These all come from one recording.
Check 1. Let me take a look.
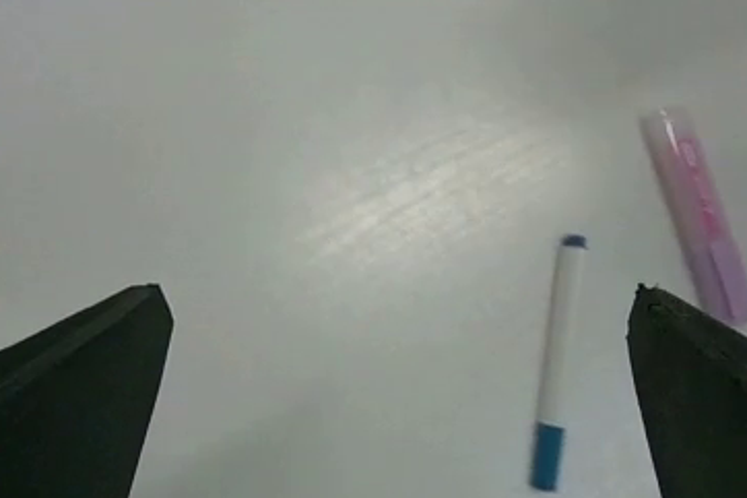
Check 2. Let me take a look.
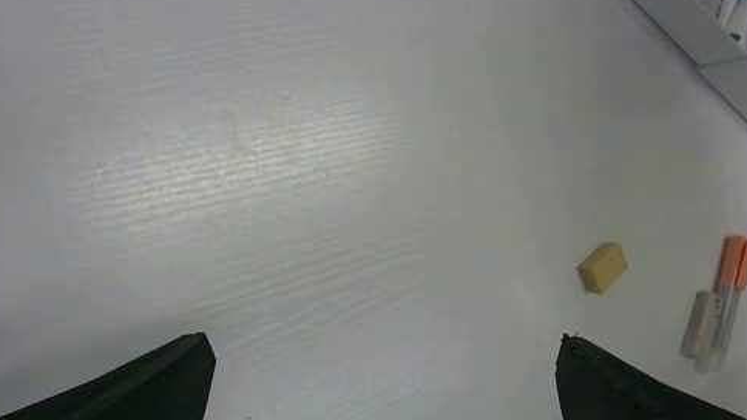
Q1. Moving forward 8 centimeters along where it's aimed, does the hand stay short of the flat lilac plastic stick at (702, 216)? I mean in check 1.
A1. yes

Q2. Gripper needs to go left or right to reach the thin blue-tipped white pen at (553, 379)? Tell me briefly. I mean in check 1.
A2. The thin blue-tipped white pen at (553, 379)? right.

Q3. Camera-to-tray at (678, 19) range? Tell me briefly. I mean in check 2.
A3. Somewhere near 42.7 centimeters.

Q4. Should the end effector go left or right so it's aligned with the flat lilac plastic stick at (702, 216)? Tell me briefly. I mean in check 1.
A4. Right, I think.

